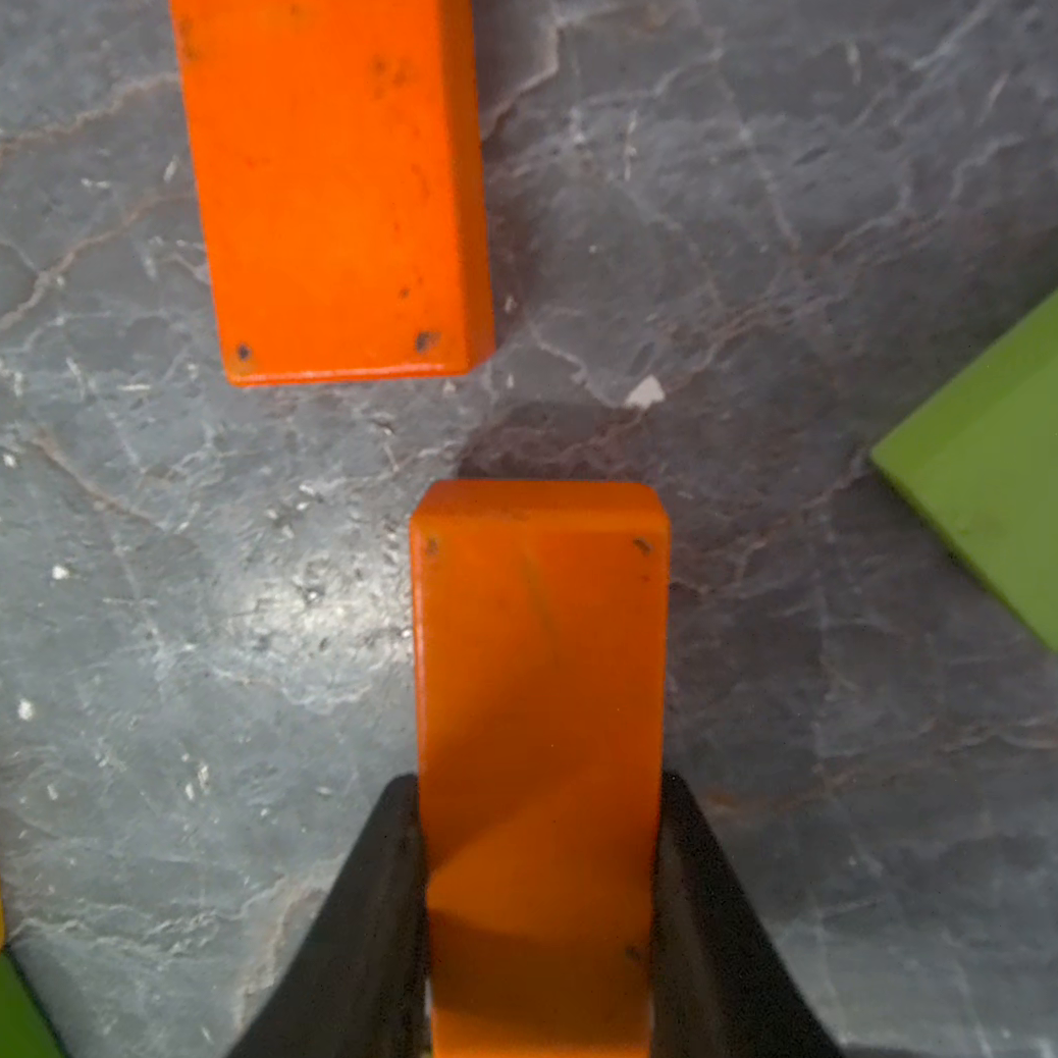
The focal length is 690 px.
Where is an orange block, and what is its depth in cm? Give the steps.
Location: (535, 560)
Edge pixels: (420, 776), (659, 776)
Apparent span = 659 - 420 = 239 px
True span: about 2.9 cm
Depth = focal length * true span / apparent span = 690 * 2.9 / 239 = 8.4 cm
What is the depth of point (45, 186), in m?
0.094
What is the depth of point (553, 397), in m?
0.089
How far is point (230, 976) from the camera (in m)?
0.119
